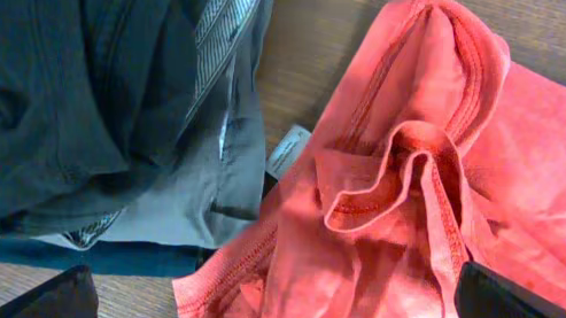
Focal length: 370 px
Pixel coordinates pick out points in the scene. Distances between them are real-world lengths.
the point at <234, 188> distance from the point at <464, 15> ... 0.153 m
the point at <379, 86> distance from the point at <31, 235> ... 0.176 m
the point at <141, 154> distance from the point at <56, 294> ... 0.081 m
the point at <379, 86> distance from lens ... 0.206 m
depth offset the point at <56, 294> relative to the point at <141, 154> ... -0.074 m
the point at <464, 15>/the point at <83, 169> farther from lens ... the point at <464, 15>
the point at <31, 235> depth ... 0.136 m
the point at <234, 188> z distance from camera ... 0.195 m
